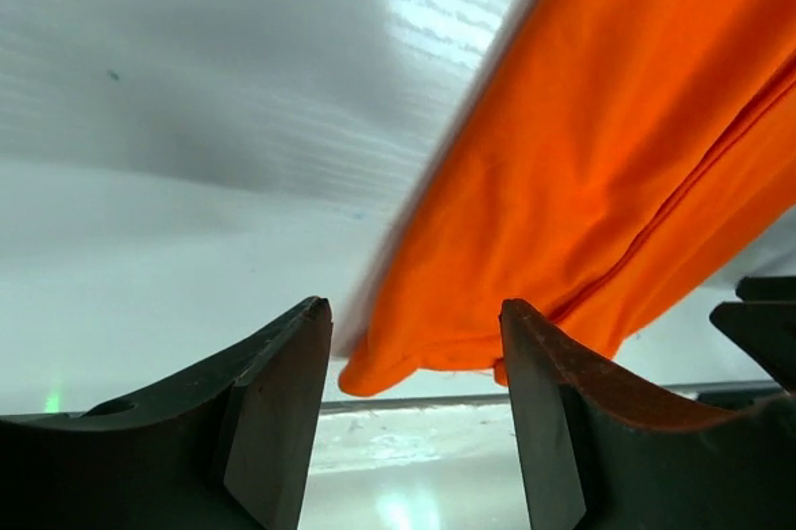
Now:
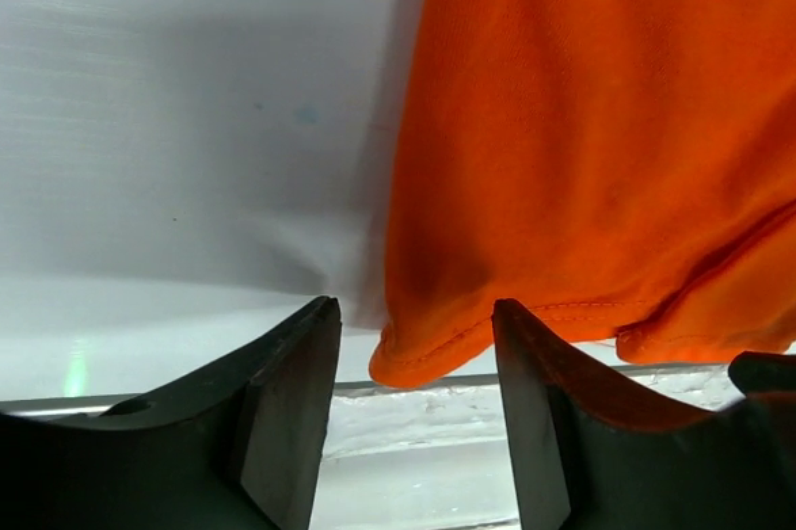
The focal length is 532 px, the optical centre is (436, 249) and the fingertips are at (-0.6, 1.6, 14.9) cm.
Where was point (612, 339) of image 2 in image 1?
[491, 369]
